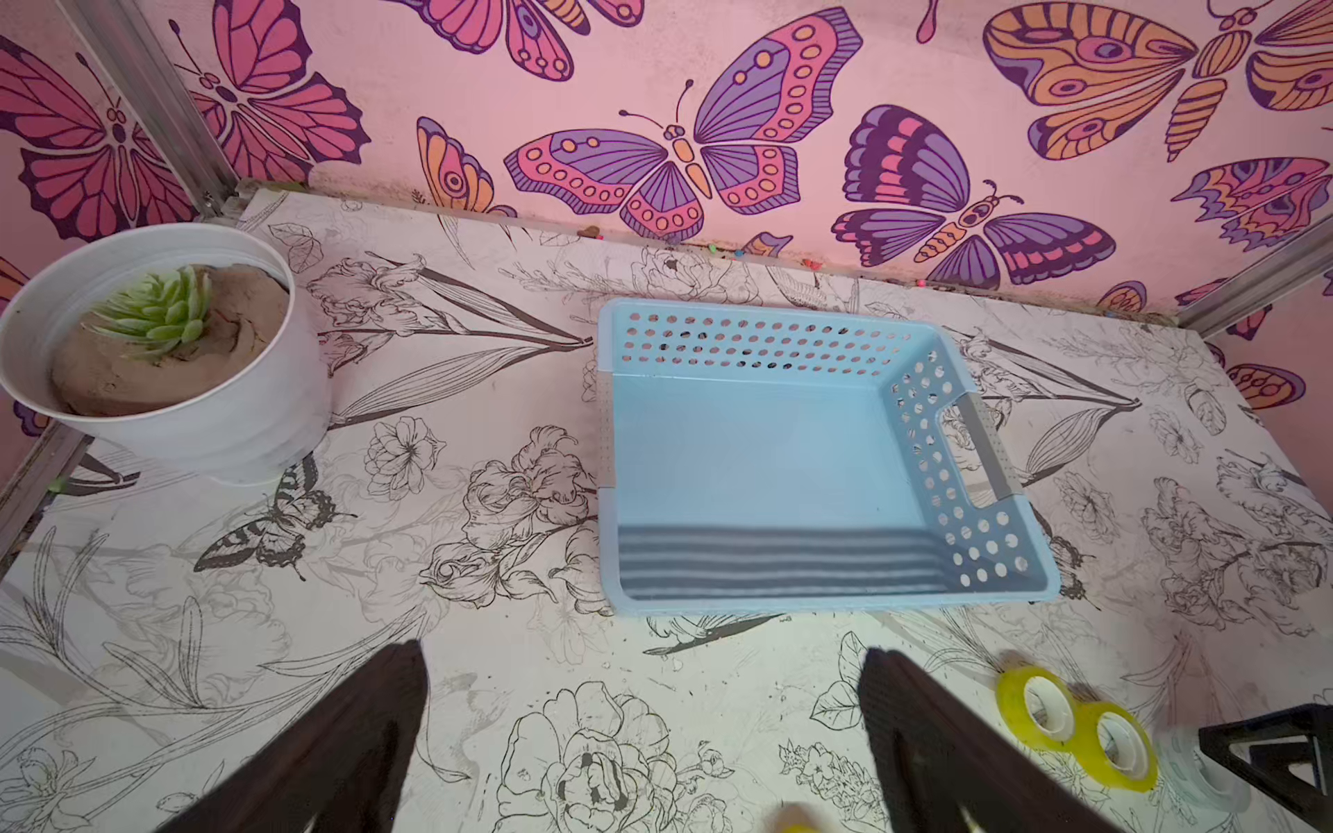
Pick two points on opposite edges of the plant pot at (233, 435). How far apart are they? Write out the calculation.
Real size ≈ 13.4 cm
Edge pixels: (130, 451), (224, 227)
Size in pixels = √((224 - 130)² + (451 - 227)²) = 243 px
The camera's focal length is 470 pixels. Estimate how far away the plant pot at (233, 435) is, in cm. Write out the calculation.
Distance = focal length × real size / size in pixels = 470 × 13.4 / 243 = 25.9 cm
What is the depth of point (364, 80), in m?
0.419
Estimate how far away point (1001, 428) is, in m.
0.459
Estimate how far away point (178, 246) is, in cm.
28.8
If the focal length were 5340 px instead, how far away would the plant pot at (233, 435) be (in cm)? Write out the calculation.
Distance = focal length × real size / size in pixels = 5340 × 13.4 / 243 = 294.5 cm
